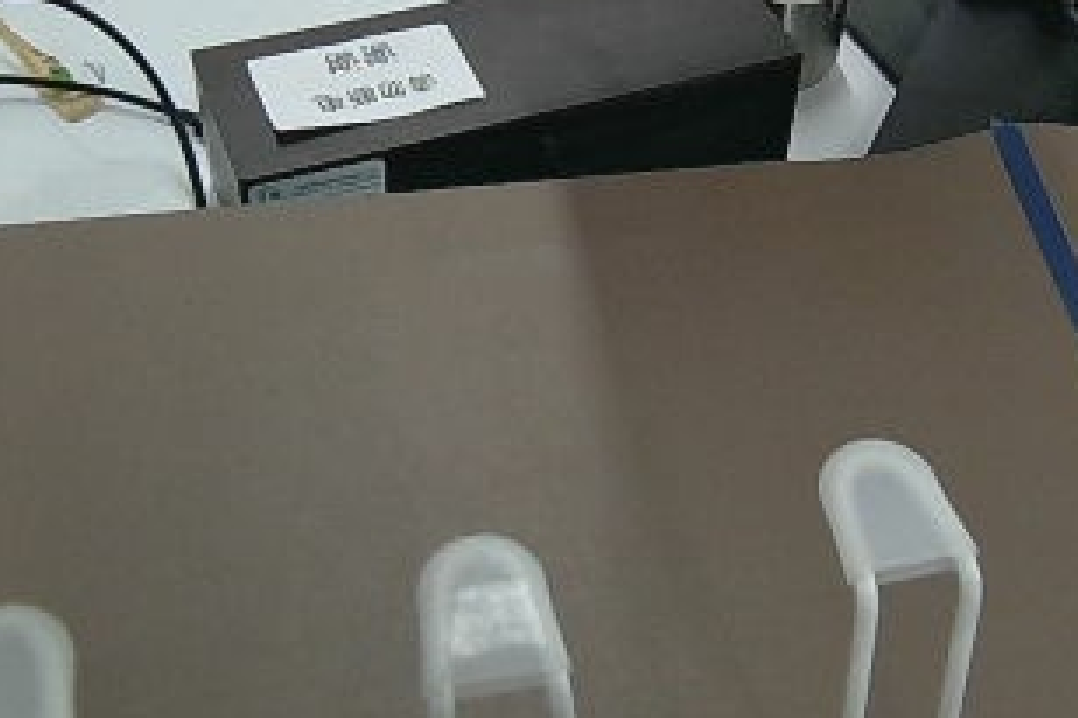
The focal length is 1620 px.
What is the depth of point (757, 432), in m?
0.46
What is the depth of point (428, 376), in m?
0.47
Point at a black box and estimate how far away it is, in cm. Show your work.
Pixel: (645, 64)
Opposite edges: (201, 108), (793, 49)
Size in the image = sqrt((793 - 201)^2 + (108 - 49)^2) = 595 px
True size ≈ 23.0 cm
Depth = focal length * true size / size in the image = 1620 * 23.0 / 595 = 62.6 cm
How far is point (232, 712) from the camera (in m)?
0.39
